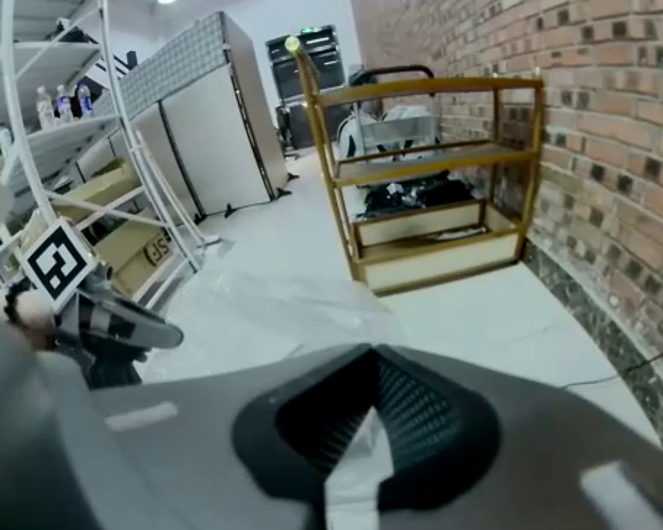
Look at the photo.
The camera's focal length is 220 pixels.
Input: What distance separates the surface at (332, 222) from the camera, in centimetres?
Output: 139.1
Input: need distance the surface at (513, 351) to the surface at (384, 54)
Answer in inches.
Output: 123.4
